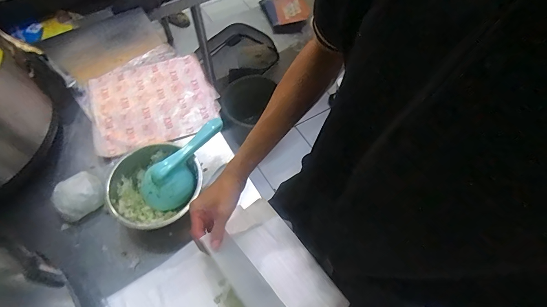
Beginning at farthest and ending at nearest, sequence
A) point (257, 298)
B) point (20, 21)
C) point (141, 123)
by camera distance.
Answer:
1. point (20, 21)
2. point (141, 123)
3. point (257, 298)

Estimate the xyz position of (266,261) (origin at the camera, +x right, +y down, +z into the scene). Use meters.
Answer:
(-0.013, 0.194, 0.576)

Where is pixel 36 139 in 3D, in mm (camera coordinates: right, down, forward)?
(-491, -28, 664)

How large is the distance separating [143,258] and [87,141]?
0.38m

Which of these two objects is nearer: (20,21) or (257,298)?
(257,298)

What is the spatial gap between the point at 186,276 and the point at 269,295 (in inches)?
5.97

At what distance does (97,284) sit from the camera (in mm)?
549

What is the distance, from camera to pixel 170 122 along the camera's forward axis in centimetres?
74.5

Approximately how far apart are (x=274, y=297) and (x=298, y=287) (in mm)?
46

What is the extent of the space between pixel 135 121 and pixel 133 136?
4.1 centimetres

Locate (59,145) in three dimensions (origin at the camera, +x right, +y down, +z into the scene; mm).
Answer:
(-493, -19, 738)

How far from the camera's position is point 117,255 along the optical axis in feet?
1.93

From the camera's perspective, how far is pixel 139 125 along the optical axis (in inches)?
28.77

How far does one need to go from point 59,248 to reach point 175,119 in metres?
0.34

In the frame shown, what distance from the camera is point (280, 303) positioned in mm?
542

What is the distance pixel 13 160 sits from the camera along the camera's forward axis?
2.120ft

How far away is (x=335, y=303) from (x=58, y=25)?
3.465 feet

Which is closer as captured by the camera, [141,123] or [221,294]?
[221,294]

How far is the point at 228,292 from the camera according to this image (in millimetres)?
546

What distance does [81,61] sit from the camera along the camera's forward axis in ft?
2.87

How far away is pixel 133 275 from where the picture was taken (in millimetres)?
570

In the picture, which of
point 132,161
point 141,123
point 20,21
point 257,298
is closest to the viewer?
point 257,298

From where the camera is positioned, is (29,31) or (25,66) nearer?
(25,66)
